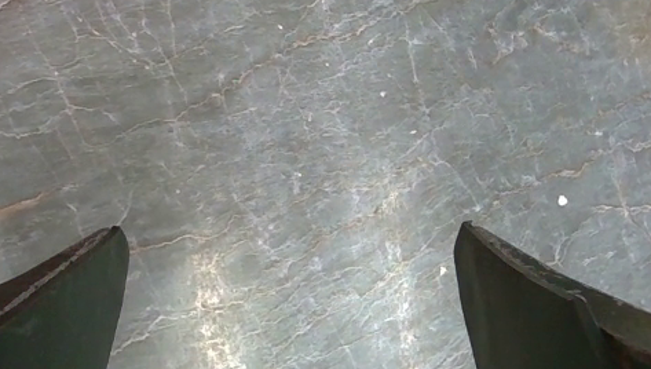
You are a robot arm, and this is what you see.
Query: Quick one: depth of the surface at <637, 254> in cm?
Result: 38.8 centimeters
Query: depth check: the surface at <8, 159> beyond the surface at <507, 14>? Reply YES or NO.
Result: NO
Query: Which of the two, the surface at <424, 222> or the surface at <588, 58>, is further from the camera?
Result: the surface at <588, 58>
Query: The surface at <324, 150> or the surface at <475, 69>, which one's closer?
Result: the surface at <324, 150>
Query: I need the actual distance from the surface at <424, 222> to the surface at <8, 159>, not the on-screen one. Measure in cm.
Result: 19.6 centimeters
